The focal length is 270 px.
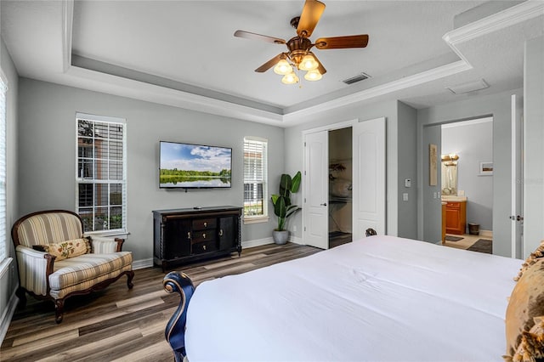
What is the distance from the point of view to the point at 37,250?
2.79 m

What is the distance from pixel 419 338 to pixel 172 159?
3.98m

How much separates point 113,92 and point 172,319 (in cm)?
341

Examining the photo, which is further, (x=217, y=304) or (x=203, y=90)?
(x=203, y=90)

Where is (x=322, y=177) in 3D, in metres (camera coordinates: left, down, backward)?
(-0.96, -0.07, -5.16)

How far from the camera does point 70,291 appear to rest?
2539 mm

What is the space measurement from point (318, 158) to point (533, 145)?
3199mm

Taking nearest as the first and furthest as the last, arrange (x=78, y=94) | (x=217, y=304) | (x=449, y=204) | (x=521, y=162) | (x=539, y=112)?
(x=217, y=304)
(x=539, y=112)
(x=521, y=162)
(x=78, y=94)
(x=449, y=204)

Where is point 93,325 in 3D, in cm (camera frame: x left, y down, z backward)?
(158, 128, -239)

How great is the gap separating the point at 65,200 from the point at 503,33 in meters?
4.94

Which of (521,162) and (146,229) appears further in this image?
(146,229)

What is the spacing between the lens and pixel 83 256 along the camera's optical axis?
302cm

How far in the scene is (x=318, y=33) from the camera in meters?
2.74

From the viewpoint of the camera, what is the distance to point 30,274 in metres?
2.57

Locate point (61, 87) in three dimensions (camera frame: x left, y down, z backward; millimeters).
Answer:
(2668, -1180, -3430)

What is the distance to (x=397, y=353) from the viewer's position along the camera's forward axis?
2.86 feet

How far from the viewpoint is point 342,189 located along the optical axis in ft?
21.7

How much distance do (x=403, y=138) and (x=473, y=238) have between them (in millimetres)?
3835

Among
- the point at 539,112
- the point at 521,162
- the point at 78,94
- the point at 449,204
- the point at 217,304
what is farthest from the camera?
the point at 449,204

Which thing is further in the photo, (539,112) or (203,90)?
(203,90)

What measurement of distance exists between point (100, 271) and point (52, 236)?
2.62ft

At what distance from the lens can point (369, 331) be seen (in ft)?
3.27

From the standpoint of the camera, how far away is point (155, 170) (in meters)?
4.17
